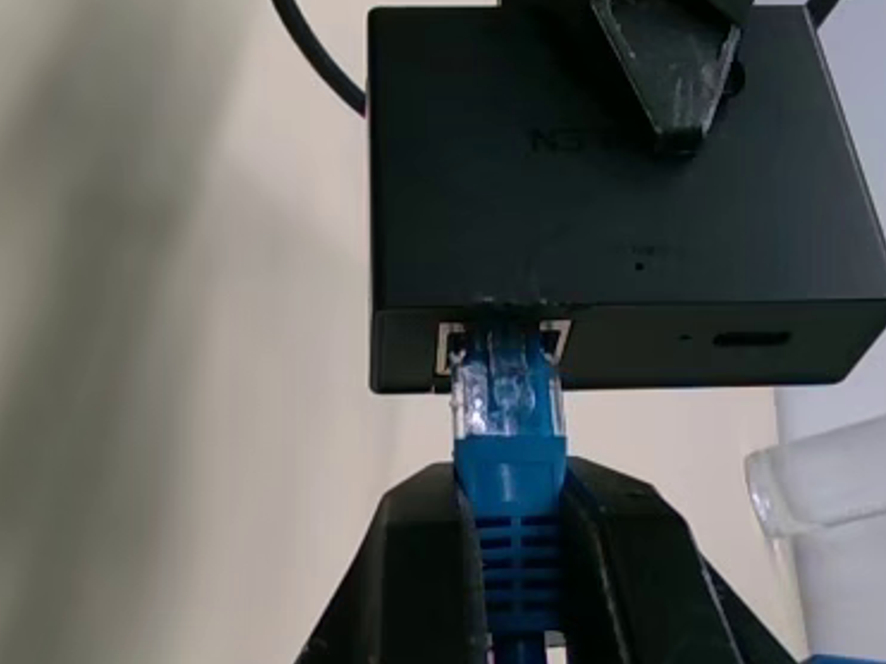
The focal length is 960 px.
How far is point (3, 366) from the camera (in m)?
0.162
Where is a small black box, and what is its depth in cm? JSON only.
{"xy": [729, 263], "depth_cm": 10.1}
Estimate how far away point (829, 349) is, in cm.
10.9
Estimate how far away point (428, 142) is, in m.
0.109
